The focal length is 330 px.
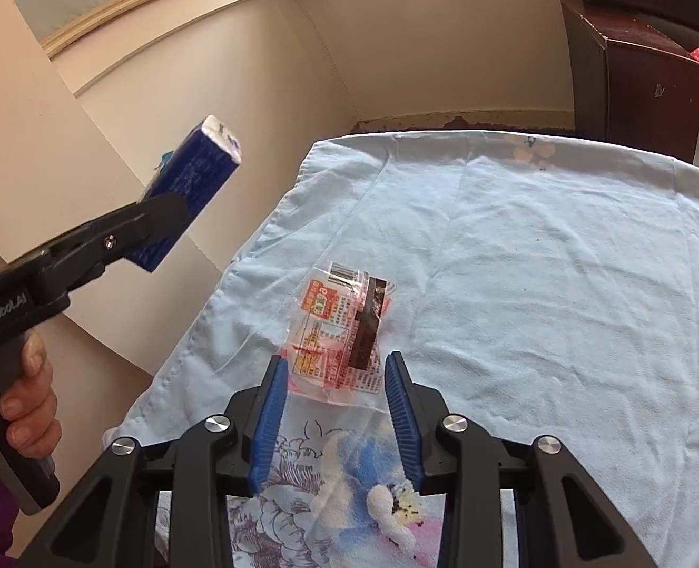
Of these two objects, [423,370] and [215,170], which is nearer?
[215,170]

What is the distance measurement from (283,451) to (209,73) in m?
0.99

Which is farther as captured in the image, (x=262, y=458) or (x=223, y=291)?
(x=223, y=291)

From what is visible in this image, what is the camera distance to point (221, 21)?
2.331 feet

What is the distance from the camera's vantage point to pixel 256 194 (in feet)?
3.29

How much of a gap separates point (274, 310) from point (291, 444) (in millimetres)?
113

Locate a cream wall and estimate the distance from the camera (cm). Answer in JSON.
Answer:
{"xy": [122, 142], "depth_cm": 59.8}

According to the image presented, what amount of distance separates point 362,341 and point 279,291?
128 millimetres

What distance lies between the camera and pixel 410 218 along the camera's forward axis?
0.868 feet

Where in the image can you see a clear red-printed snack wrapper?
(339,321)

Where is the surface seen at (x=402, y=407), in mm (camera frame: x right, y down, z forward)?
(16, 37, 92)

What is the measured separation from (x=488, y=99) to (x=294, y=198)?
1131 millimetres

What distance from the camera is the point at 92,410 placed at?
55.4 centimetres

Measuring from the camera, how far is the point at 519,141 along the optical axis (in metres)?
0.25

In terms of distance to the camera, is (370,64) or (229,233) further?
(370,64)

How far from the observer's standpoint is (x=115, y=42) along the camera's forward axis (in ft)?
1.54

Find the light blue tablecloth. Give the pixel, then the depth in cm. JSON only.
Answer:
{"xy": [544, 300], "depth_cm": 17.7}

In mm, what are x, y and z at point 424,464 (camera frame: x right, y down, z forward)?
(18, 42, 67)

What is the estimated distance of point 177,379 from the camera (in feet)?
0.80

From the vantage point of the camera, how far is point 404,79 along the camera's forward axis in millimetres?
1106
